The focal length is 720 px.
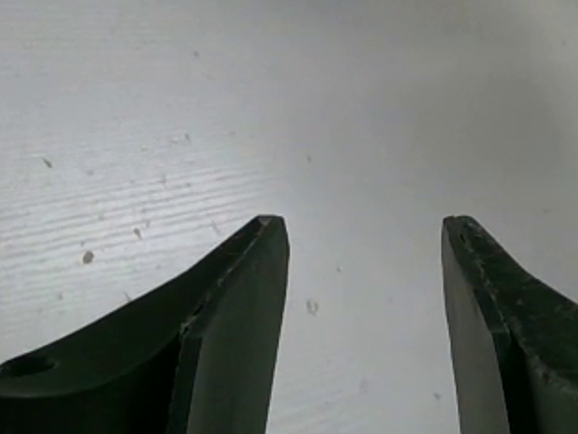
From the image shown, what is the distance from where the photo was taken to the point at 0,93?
33.9 cm

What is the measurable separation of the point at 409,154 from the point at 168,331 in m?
0.355

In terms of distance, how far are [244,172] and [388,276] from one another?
0.311 feet

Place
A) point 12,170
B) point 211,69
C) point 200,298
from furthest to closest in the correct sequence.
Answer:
point 211,69 → point 12,170 → point 200,298

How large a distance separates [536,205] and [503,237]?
4.3 centimetres

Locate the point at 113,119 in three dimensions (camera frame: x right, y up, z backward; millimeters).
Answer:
(-83, 47, -357)

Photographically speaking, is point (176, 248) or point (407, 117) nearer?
point (176, 248)

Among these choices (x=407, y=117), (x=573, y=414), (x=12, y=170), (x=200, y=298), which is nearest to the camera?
(x=573, y=414)

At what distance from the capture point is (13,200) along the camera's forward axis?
32.5 centimetres

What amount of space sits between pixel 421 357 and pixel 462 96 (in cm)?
18.2

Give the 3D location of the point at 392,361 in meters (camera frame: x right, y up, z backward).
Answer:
(0.053, -0.073, -0.373)

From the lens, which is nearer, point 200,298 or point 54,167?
point 200,298

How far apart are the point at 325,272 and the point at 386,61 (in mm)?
152

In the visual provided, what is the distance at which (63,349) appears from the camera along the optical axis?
8.6cm

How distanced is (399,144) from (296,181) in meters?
0.078

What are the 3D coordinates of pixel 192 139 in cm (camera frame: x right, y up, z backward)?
(-4.7, 4.0, -37.1)

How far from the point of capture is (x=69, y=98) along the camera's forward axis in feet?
1.153

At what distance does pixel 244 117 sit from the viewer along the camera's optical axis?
389 mm

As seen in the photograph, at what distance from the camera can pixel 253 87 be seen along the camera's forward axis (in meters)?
0.399

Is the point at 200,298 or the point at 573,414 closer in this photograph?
the point at 573,414

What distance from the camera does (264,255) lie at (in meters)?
0.127

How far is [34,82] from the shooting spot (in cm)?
34.7

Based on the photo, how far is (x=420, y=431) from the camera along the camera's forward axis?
0.365 metres
